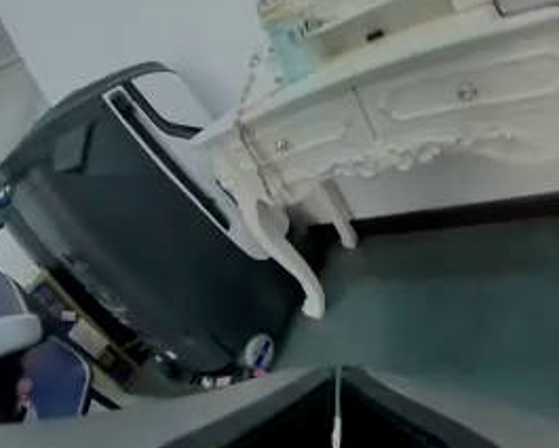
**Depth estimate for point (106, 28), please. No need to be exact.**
4 feet

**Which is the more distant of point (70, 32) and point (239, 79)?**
point (70, 32)

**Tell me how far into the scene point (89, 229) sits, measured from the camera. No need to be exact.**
3 feet

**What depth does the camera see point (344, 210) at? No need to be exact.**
4 feet

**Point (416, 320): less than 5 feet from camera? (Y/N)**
Y

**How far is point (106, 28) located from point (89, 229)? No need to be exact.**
3 feet

